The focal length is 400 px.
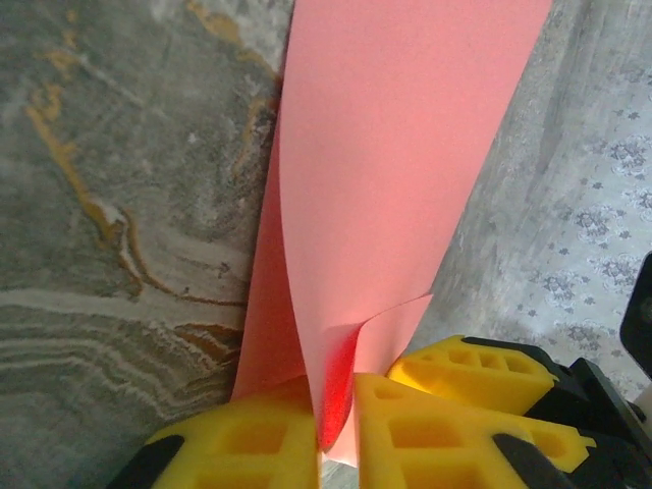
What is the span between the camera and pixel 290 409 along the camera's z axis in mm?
72

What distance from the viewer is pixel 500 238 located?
0.767 ft

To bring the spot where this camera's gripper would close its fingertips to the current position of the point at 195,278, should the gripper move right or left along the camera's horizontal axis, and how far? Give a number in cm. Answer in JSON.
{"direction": "left", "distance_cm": 2.2}

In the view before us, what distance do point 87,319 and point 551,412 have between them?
170mm

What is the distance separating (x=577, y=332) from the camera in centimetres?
62.7

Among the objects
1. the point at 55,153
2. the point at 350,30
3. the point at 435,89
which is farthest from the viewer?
the point at 435,89

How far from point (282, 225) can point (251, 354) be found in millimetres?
27

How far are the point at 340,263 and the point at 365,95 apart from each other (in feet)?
0.120

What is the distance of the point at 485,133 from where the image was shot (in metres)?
0.132

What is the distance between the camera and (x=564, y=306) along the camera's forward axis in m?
0.638

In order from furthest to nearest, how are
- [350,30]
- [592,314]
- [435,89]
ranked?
1. [592,314]
2. [435,89]
3. [350,30]

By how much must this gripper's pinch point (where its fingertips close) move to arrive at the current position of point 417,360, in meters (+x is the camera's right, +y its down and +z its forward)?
(0.033, 0.011, 0.067)

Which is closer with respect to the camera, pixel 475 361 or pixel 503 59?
pixel 503 59

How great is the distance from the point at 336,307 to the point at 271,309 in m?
0.025

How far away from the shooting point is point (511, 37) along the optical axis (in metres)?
0.116

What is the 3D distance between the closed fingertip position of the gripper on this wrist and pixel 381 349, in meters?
0.048

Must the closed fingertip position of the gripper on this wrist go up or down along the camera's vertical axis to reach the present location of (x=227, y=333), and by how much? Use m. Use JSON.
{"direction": "up", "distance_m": 0.019}

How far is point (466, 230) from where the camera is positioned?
0.548 feet

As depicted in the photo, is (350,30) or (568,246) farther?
(568,246)

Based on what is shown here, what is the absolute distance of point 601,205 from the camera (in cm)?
62.0

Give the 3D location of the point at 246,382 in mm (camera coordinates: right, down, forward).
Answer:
(-17, 28, 80)

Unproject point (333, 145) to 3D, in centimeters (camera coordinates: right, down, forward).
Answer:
(0.0, -1.8, 7.1)

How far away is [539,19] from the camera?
12.8 cm

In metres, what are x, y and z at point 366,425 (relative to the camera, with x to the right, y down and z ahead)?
(0.006, 0.030, 0.066)

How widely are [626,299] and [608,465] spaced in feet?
1.963

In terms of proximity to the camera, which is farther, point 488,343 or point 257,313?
point 488,343

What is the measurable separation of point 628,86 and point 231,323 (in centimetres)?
54.8
